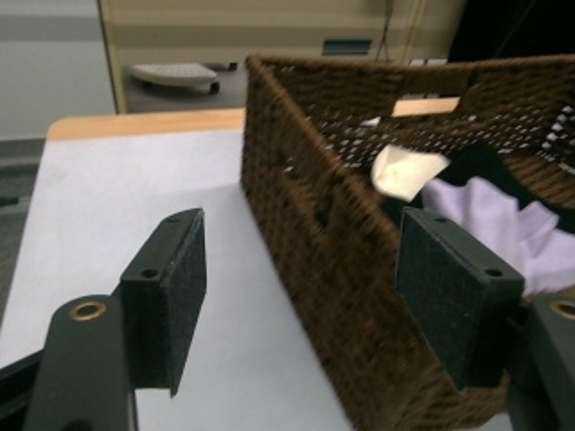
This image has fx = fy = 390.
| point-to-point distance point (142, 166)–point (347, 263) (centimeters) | 26.9 |
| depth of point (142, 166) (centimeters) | 38.7 |
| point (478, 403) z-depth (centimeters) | 20.1 |
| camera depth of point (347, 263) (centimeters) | 19.9 |
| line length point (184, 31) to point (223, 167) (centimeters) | 116.7 |
